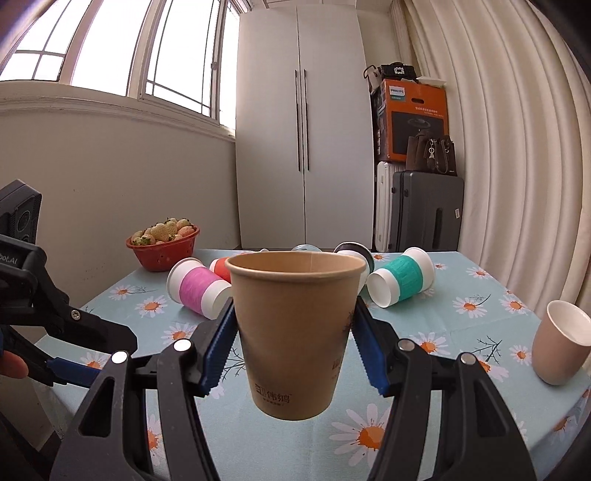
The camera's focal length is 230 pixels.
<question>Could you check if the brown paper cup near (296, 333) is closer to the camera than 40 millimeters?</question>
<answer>No.</answer>
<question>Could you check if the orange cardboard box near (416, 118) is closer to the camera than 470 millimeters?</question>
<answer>No.</answer>
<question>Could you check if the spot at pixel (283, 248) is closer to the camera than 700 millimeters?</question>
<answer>No.</answer>
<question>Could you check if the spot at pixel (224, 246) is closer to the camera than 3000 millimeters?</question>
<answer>Yes.</answer>
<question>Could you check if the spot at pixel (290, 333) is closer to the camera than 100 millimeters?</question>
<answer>Yes.</answer>
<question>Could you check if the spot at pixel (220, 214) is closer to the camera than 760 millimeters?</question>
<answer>No.</answer>
